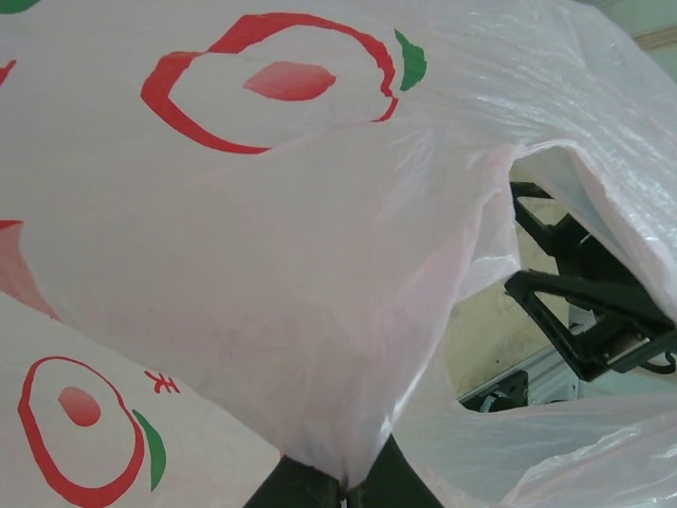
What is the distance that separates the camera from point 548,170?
0.599 ft

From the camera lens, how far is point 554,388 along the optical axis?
720 mm

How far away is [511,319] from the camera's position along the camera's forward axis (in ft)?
2.018

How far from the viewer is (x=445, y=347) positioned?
1.738 feet

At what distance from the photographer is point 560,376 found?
2.386 feet

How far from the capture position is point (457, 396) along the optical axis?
555 millimetres
